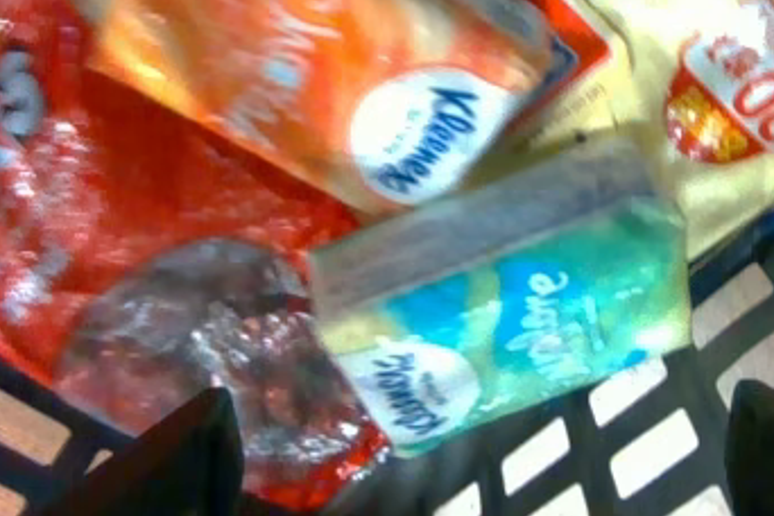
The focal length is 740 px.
How far are the fingers' ends from the packet @ (499, 297)? Round it. 0.04 metres
